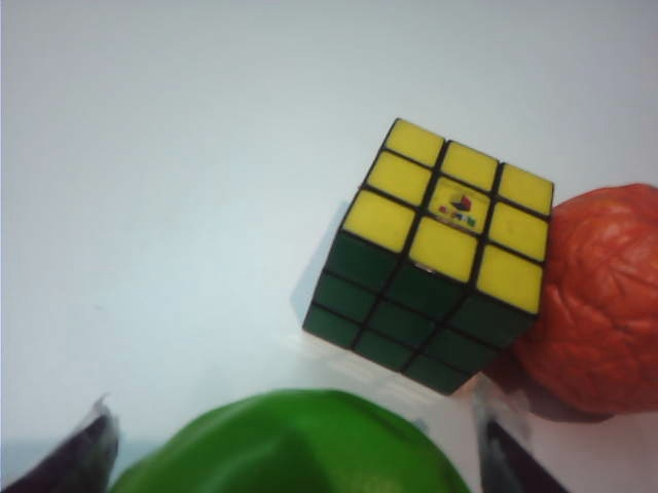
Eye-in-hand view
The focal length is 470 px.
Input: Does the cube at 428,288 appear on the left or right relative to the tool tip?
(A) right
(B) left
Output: (A)
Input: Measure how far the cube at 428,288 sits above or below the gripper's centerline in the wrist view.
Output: 1.0 cm up
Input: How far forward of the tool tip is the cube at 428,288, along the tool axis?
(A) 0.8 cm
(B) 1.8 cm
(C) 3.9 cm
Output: (C)
